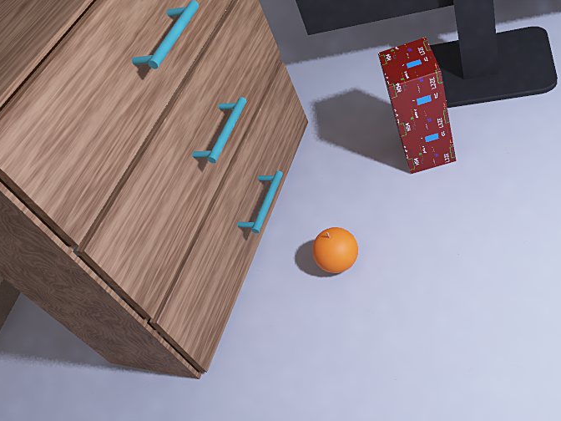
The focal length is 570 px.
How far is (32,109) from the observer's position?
19.27 inches

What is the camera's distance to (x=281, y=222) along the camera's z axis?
2.849ft

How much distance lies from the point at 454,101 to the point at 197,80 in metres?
0.427

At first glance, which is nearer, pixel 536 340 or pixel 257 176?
pixel 536 340

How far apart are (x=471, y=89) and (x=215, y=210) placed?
1.520ft

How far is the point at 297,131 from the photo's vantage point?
953mm

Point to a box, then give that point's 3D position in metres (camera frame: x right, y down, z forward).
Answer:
[418,104], at (0.184, -0.141, 0.746)

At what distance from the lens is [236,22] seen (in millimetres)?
774

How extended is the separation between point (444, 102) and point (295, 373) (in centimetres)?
40.2

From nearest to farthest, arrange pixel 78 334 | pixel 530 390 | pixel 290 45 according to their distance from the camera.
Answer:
pixel 530 390 → pixel 78 334 → pixel 290 45

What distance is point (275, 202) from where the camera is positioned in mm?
901

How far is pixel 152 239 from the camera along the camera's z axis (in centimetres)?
63.2

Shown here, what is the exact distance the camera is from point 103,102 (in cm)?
56.2

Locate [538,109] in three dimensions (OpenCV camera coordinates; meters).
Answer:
(0.386, -0.151, 0.835)

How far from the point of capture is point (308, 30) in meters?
0.929

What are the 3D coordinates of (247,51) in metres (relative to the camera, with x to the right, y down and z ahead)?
(-0.046, -0.224, 0.801)

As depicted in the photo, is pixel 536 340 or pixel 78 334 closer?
pixel 536 340

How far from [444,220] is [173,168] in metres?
0.368

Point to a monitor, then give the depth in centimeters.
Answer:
(477,44), 86.6 centimeters
